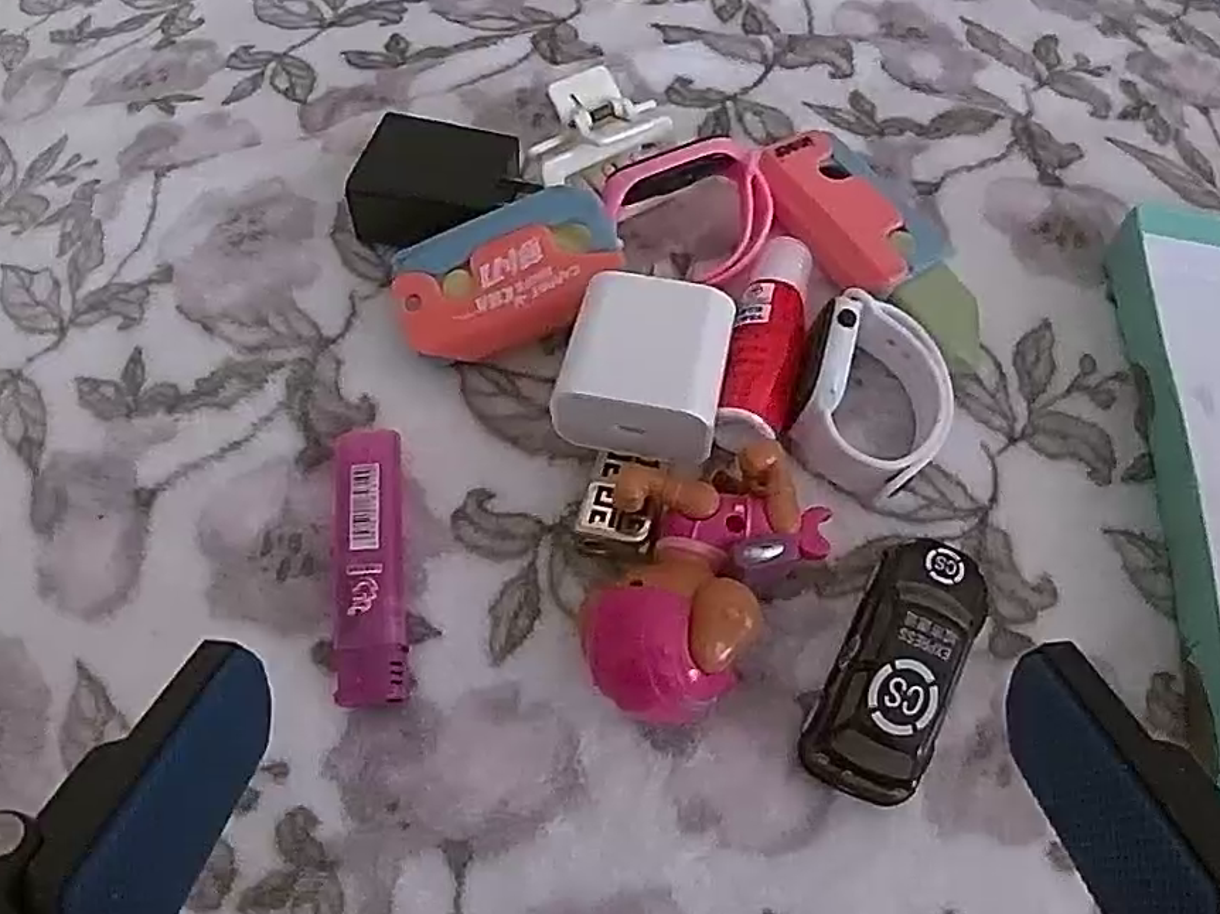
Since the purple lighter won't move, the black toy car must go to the left in the image to meet it.
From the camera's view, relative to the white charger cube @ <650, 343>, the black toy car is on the right.
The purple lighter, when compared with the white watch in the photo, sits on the left.
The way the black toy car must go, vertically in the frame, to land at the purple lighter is up.
